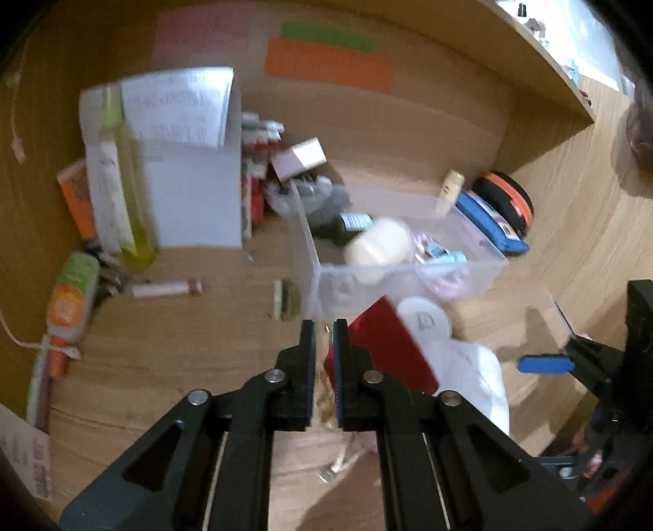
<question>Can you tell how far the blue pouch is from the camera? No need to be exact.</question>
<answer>Roughly 388 mm.</answer>
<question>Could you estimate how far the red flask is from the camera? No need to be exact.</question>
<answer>I can't answer that: there isn't a red flask in the photo.</answer>
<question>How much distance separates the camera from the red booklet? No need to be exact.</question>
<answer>Roughly 144 mm.</answer>
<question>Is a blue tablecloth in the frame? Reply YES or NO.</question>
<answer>NO.</answer>
